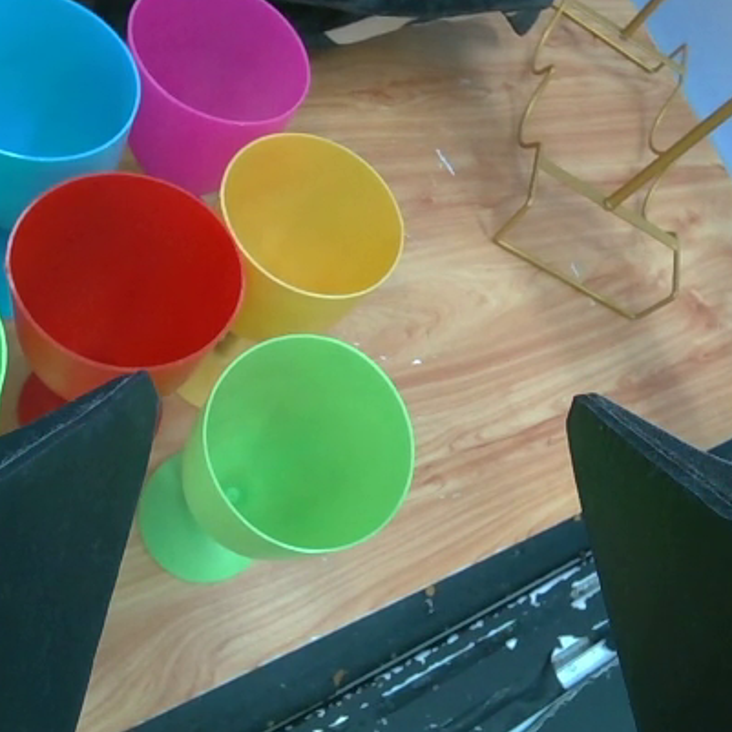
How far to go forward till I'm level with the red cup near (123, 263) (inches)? Approximately 5.4 inches.
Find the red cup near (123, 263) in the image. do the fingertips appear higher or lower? Lower.
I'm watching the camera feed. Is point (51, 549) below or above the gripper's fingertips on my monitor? Below.
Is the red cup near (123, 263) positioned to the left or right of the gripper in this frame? Left.
